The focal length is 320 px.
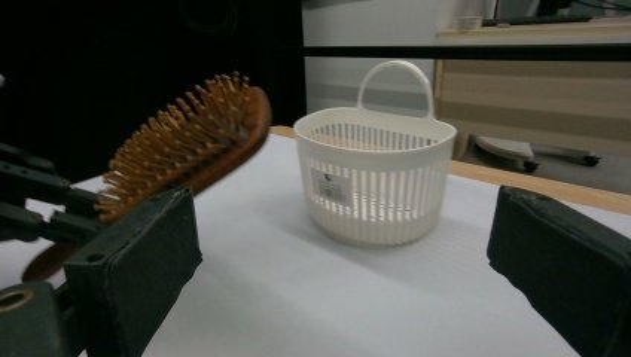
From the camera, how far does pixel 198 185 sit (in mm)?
184

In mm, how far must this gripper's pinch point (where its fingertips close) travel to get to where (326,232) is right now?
228

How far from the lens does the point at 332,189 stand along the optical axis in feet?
0.977

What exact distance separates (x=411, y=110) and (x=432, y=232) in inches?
50.32

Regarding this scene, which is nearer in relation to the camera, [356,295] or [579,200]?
[356,295]

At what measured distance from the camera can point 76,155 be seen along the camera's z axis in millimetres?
1205

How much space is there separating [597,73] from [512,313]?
4.042ft

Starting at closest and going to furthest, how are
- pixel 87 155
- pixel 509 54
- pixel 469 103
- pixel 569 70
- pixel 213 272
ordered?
pixel 213 272 → pixel 509 54 → pixel 569 70 → pixel 87 155 → pixel 469 103

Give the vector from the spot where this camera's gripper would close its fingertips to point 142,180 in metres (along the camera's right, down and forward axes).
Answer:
(-0.118, -0.005, 0.092)

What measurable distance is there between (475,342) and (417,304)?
0.045 m

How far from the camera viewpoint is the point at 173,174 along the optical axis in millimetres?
190

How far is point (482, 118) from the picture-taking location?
134.6 cm

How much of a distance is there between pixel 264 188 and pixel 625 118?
4.224 feet

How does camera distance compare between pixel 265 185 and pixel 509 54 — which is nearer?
pixel 265 185

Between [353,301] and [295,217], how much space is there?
13.4 centimetres

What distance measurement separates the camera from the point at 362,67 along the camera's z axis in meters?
1.570

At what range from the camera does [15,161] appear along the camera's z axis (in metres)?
0.233

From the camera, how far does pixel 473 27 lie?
1.240 m

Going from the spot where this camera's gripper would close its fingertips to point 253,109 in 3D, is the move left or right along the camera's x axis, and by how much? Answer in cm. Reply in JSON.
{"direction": "left", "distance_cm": 4.6}

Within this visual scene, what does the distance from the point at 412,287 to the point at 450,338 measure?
0.048 m

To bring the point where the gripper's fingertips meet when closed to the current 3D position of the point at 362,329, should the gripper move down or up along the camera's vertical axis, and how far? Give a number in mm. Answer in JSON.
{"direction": "down", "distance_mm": 100}

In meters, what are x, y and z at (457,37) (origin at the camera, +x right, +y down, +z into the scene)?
(0.551, -0.541, 1.239)

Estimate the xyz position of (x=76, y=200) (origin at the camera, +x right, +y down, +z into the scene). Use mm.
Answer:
(-174, 16, 234)

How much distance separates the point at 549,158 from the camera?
1.808m

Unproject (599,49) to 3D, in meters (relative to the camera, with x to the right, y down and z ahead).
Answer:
(0.727, -0.329, 0.823)

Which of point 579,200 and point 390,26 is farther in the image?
point 390,26

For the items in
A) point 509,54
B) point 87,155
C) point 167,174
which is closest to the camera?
point 167,174
